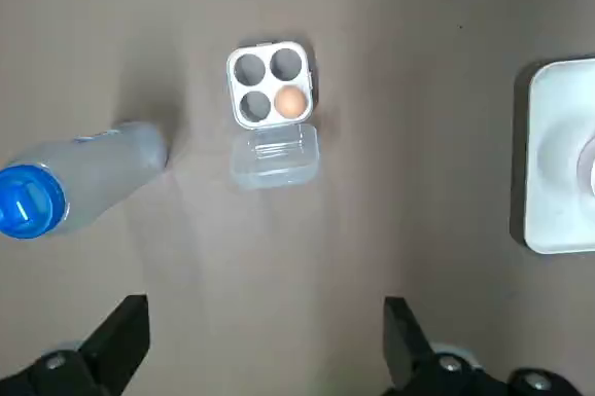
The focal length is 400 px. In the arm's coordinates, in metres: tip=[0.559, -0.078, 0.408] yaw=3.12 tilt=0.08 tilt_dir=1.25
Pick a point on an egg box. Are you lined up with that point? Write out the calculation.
Egg box: at (275, 154)
Going straight down, the gripper lands at: (292, 167)
Error right in the picture ≈ -0.027 m
Error up in the picture ≈ -0.002 m
Picture right, in the arm's axes = (cos(yaw), sin(yaw)) = (cos(3.12), sin(3.12)) = (-1.000, 0.022)
Picture up, in the arm's axes = (-sin(yaw), cos(yaw)) = (-0.022, -1.000)
Move = error right * picture right + error up * picture up = -0.027 * (-1.000, 0.022) + (-0.002) * (-0.022, -1.000) = (0.027, 0.001) m
New position = tip + move = (0.559, -0.078) + (0.027, 0.001) = (0.586, -0.077) m
Length of the move = sqrt(0.027^2 + 0.001^2) = 0.027 m
Lined up (within 0.02 m)? 0.027 >= 0.02, so no
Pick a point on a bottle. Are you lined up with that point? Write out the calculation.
Bottle: at (58, 185)
Going straight down, the gripper lands at: (292, 167)
Error right in the picture ≈ -0.198 m
Error up in the picture ≈ 0.004 m
Picture right, in the arm's axes = (cos(yaw), sin(yaw)) = (cos(3.12), sin(3.12)) = (-1.000, 0.022)
Picture up, in the arm's axes = (-sin(yaw), cos(yaw)) = (-0.022, -1.000)
Move = error right * picture right + error up * picture up = -0.198 * (-1.000, 0.022) + 0.004 * (-0.022, -1.000) = (0.198, -0.008) m
New position = tip + move = (0.559, -0.078) + (0.198, -0.008) = (0.757, -0.086) m
Length of the move = sqrt(0.198^2 + (-0.008)^2) = 0.198 m
Lined up (within 0.02 m)? 0.198 >= 0.02, so no
